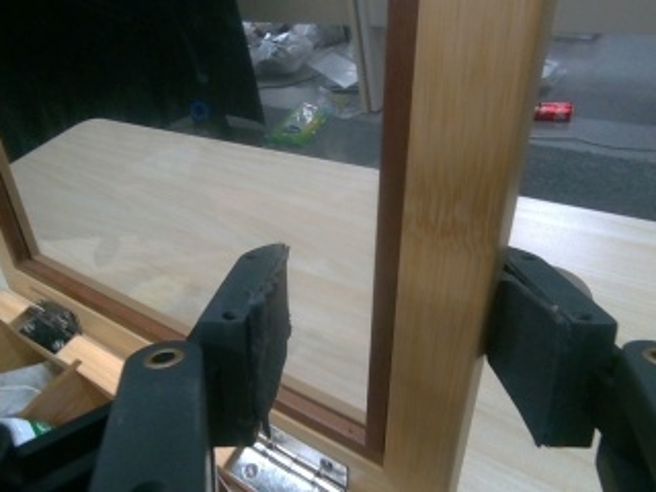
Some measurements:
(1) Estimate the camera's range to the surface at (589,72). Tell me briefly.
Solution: Somewhere near 1.611 m.
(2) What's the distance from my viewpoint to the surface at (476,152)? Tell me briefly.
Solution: Roughly 0.061 m.
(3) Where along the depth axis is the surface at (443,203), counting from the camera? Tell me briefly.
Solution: It's roughly 0.066 m from the lens.
